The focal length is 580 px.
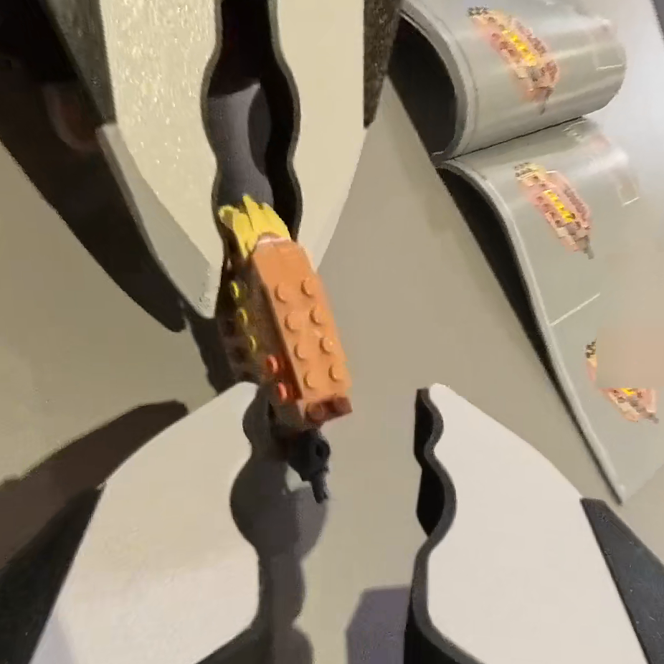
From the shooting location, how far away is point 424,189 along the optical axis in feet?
0.925

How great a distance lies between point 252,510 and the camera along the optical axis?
18.7 centimetres

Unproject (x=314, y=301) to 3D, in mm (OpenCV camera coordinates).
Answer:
(-5, -7, 163)

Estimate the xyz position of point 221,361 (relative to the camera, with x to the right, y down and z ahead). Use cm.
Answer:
(-3.8, 1.2, 20.2)

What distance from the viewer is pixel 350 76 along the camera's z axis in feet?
0.570

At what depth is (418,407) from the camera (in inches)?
4.72

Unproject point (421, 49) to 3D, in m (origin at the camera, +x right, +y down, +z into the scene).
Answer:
(0.045, -0.137, 0.316)

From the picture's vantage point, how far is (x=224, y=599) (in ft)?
0.233

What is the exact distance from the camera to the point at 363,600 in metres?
0.193

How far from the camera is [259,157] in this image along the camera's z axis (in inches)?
9.58

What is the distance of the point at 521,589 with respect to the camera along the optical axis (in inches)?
2.86

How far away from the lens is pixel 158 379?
0.623ft
